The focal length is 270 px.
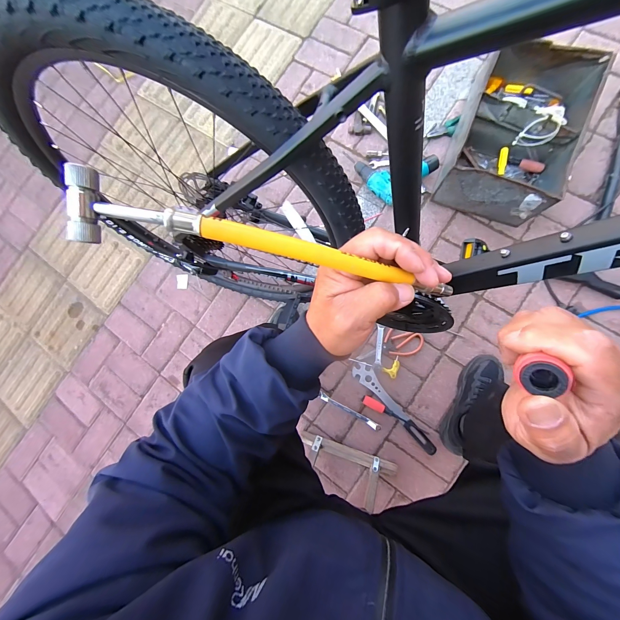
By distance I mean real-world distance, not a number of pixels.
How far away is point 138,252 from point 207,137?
1.605 feet

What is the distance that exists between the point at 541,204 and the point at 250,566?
902 mm

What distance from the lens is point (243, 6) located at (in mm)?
958

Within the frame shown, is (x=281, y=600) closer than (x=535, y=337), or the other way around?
(x=535, y=337)

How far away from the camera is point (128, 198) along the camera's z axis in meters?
0.916

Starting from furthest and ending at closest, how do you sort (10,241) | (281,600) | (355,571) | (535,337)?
(10,241)
(355,571)
(281,600)
(535,337)

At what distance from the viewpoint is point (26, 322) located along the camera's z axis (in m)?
0.969

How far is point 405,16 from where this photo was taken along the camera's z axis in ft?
0.610

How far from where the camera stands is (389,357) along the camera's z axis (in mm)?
803

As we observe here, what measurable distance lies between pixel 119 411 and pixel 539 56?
1.609 metres

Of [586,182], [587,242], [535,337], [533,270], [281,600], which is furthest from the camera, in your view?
[586,182]

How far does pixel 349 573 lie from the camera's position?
0.720ft

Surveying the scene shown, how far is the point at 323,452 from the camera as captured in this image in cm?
79.8

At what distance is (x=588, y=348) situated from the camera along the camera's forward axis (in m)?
0.148

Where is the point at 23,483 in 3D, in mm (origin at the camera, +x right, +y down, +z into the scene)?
(-985, 597, 911)

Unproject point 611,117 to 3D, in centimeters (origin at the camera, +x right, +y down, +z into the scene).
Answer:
(87.0, -55.6, 76.7)

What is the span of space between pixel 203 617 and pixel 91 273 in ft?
3.708

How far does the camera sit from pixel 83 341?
946mm

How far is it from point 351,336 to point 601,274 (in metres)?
0.931

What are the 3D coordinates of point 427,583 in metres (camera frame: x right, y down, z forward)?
(0.100, 0.234, 0.227)

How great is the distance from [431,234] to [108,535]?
893 mm

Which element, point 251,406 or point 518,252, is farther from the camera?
point 518,252
